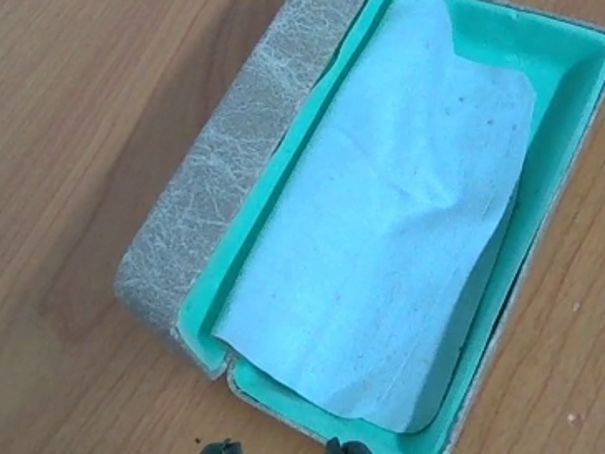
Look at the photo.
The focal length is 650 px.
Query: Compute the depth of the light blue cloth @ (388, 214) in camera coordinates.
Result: The depth is 20.9 cm.
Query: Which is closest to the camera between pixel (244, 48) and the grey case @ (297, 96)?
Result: The grey case @ (297, 96) is closest.
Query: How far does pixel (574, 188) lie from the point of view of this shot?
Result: Estimated at 21.5 cm.
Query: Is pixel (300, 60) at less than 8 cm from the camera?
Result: no
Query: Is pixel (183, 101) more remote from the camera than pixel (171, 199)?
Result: yes
